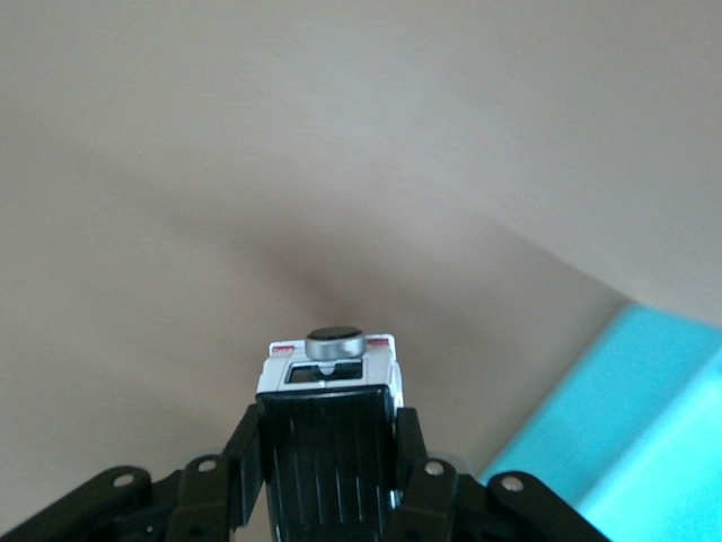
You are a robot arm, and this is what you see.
the surface at (671,312) z-depth = 32.1 centimeters.
camera-nearest of the surface at (455,516) and the surface at (334,163) = The surface at (455,516).
direct distance the surface at (334,163)–the surface at (527,64) = 14.4 centimeters.
